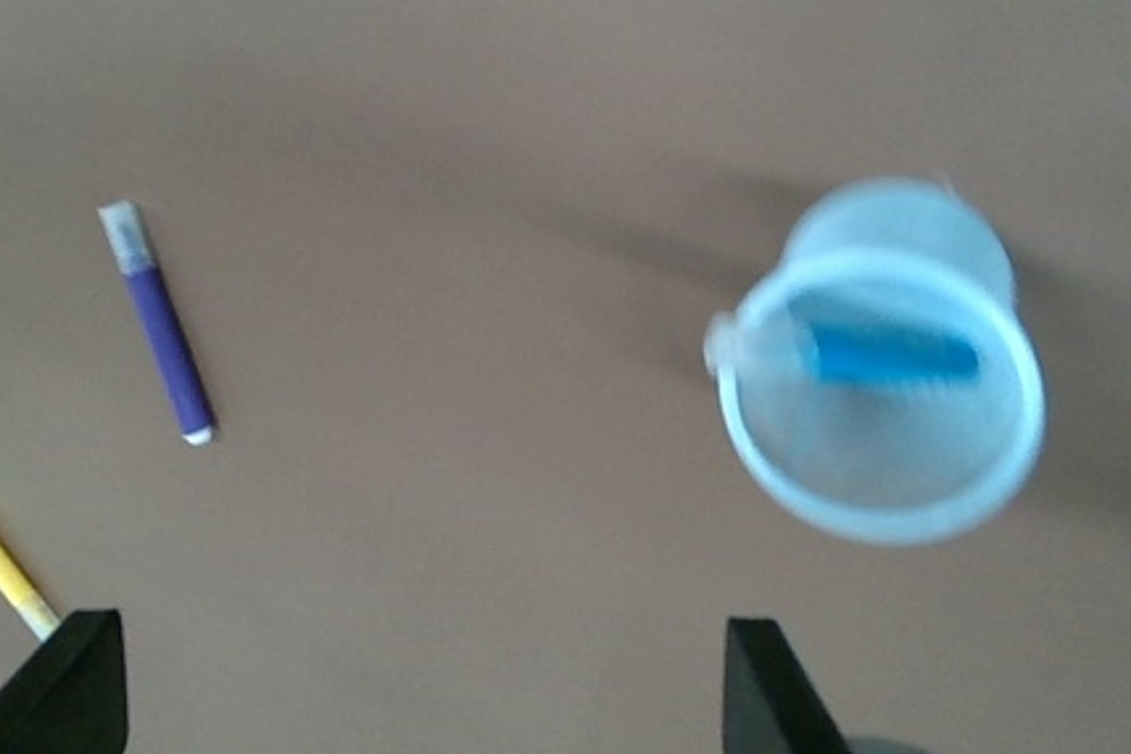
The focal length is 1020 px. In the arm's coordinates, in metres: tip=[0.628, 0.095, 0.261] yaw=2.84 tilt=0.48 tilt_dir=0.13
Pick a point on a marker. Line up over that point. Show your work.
Marker: at (122, 228)
Where the gripper would land: (757, 234)
Error right in the image ≈ -0.315 m
Error up in the image ≈ -0.029 m
Image right, in the arm's axes = (cos(yaw), sin(yaw)) = (cos(2.84), sin(2.84)) = (-0.955, 0.297)
Image up, in the arm's axes = (-sin(yaw), cos(yaw)) = (-0.297, -0.955)
Move = error right * image right + error up * image up = -0.315 * (-0.955, 0.297) + (-0.029) * (-0.297, -0.955) = (0.309, -0.066) m
New position = tip + move = (0.628, 0.095) + (0.309, -0.066) = (0.937, 0.029) m
Length of the move = sqrt(0.309^2 + (-0.066)^2) = 0.316 m
Lined up already (within 0.02 m)? 0.316 >= 0.02, so no
